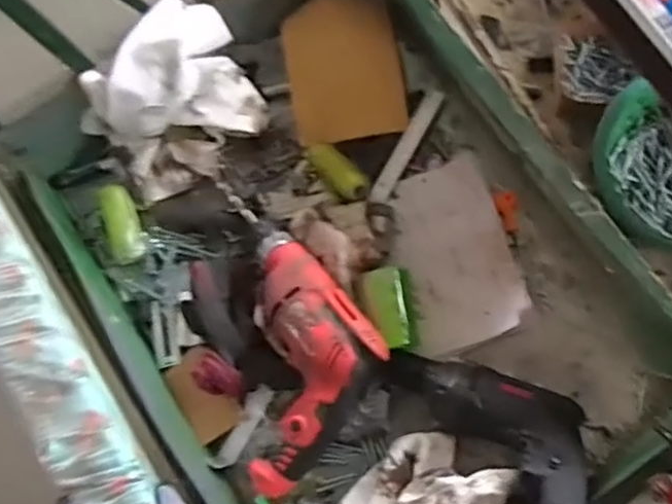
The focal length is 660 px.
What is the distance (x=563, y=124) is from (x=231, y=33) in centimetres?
41.8

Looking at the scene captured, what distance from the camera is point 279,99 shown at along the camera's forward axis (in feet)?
2.683

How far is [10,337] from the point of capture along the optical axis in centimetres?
64.9

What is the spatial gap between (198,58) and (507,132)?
34.9 cm

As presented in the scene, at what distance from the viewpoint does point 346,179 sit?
75.7 cm

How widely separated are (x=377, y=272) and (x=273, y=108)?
245 mm

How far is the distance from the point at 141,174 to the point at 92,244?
0.337 feet

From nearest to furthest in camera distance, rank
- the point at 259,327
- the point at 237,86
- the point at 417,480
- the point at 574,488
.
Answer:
the point at 574,488
the point at 417,480
the point at 259,327
the point at 237,86

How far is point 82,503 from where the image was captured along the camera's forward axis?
23.14 inches

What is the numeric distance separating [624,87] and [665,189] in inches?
5.79

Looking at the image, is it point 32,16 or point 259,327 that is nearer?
point 259,327

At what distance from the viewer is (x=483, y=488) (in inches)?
22.96

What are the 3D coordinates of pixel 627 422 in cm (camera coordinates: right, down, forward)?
(30.8, 18.1, 64.8)

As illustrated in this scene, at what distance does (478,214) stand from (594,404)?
0.247 meters

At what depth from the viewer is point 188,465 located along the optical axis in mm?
664

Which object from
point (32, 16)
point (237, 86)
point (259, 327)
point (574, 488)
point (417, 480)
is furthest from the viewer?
point (32, 16)

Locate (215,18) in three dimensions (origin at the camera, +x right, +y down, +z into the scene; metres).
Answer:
(-0.124, -0.255, 0.789)

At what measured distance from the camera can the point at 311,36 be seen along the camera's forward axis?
36.16 inches

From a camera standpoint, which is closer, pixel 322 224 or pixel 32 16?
pixel 322 224

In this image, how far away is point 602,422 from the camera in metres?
0.658

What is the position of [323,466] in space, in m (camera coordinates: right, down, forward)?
(-0.011, 0.234, 0.723)

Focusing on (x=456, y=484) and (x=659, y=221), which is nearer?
(x=456, y=484)

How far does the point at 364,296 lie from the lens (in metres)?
0.719
